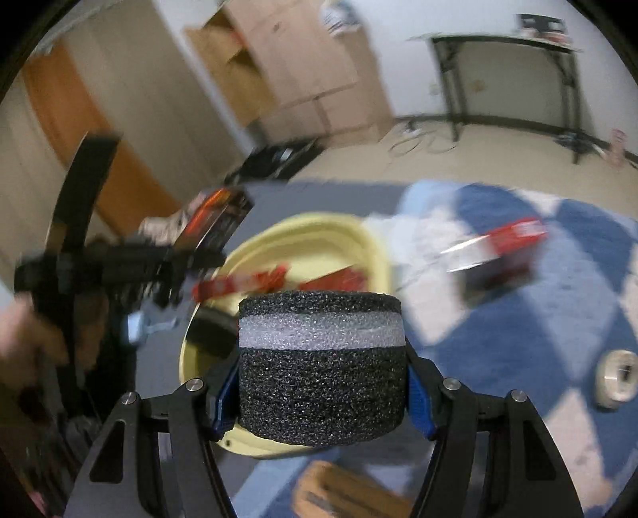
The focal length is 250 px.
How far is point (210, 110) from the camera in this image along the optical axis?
173.6 centimetres

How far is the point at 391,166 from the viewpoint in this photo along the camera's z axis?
4.471ft

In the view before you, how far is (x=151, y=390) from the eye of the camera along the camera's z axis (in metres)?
0.323

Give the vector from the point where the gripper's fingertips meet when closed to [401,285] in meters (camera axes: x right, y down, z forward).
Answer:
(0.084, -0.020, 0.124)

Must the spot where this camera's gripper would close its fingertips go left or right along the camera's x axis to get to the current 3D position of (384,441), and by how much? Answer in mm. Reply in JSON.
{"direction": "right", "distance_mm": 54}

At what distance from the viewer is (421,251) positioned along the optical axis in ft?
0.870

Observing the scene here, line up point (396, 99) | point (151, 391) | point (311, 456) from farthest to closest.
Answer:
point (396, 99), point (151, 391), point (311, 456)

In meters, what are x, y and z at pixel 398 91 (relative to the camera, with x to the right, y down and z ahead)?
(0.643, -1.496, 1.572)

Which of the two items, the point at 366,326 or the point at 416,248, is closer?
the point at 366,326

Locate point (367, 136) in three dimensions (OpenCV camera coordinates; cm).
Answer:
(35.0, -103.3, 167.0)

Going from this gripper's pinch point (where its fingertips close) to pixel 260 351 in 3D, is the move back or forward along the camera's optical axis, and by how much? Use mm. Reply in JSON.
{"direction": "back", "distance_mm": 48}

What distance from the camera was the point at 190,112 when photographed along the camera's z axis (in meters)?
1.594

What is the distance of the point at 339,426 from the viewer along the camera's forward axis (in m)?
0.073

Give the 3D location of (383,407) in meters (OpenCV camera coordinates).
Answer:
(0.023, 0.051, 0.079)

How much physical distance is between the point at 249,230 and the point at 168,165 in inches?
70.96

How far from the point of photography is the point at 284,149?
1890mm

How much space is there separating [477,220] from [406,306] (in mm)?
142

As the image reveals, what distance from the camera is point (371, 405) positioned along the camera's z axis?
0.253 feet

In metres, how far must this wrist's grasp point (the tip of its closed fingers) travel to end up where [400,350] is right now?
0.050

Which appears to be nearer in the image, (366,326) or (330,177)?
(366,326)

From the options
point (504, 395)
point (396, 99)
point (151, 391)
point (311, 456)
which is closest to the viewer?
point (504, 395)

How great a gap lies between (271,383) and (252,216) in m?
0.469

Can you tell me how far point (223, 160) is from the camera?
6.654 ft

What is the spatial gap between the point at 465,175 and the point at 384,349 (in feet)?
4.369

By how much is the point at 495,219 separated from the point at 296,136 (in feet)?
7.094

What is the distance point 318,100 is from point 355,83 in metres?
0.367

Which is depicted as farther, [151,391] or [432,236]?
[151,391]
